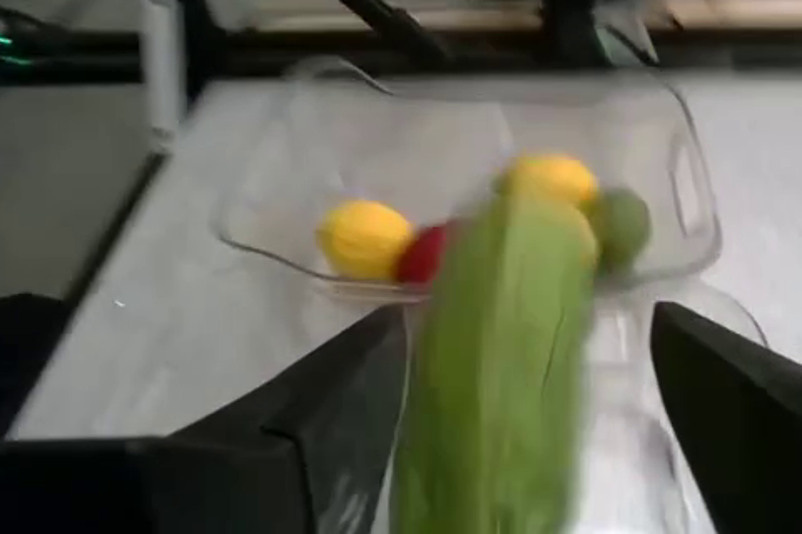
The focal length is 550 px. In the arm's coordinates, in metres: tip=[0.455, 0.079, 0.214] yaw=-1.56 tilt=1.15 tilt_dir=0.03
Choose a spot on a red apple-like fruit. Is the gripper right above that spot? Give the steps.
Red apple-like fruit: pixel (418, 261)
Spot straight below the gripper: below the image
Error right in the image ≈ -0.048 m
Error up in the image ≈ 0.156 m
Image right, in the arm's axes = (cos(yaw), sin(yaw)) = (cos(-1.56), sin(-1.56)) = (0.011, -1.000)
Image up, in the arm's axes = (-sin(yaw), cos(yaw)) = (1.000, 0.011)
Move = error right · image right + error up · image up = -0.048 · (0.011, -1.000) + 0.156 · (1.000, 0.011) = (0.155, 0.050) m
New position = tip + move = (0.455, 0.079) + (0.155, 0.050) = (0.610, 0.129) m
Length of the move = √(0.155² + 0.050²) = 0.163 m
Lined up (within 0.02 m)? 0.163 ≥ 0.02, so no
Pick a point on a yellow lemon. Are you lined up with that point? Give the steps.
Yellow lemon: pixel (363, 232)
Spot straight below the gripper: below the image
Error right in the image ≈ -0.083 m
Error up in the image ≈ 0.175 m
Image right, in the arm's axes = (cos(yaw), sin(yaw)) = (cos(-1.56), sin(-1.56)) = (0.011, -1.000)
Image up, in the arm's axes = (-sin(yaw), cos(yaw)) = (1.000, 0.011)
Move = error right · image right + error up · image up = -0.083 · (0.011, -1.000) + 0.175 · (1.000, 0.011) = (0.174, 0.085) m
New position = tip + move = (0.455, 0.079) + (0.174, 0.085) = (0.629, 0.164) m
Length of the move = √(0.174² + 0.085²) = 0.194 m
Lined up (within 0.02 m)? 0.194 ≥ 0.02, so no
